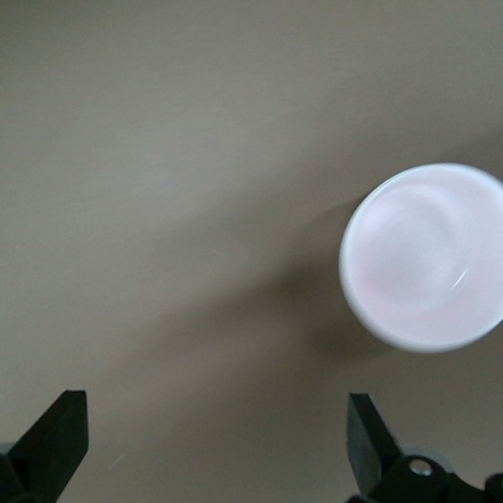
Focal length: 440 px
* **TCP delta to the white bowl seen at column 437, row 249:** right 15 cm, up 4 cm and forward 16 cm
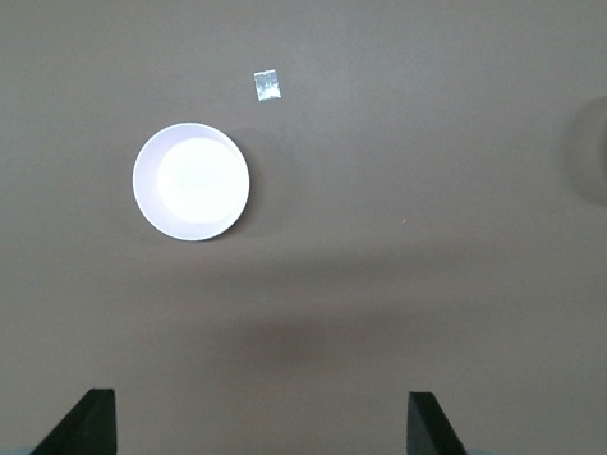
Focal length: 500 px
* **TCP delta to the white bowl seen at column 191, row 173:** left 10 cm, up 7 cm and forward 38 cm
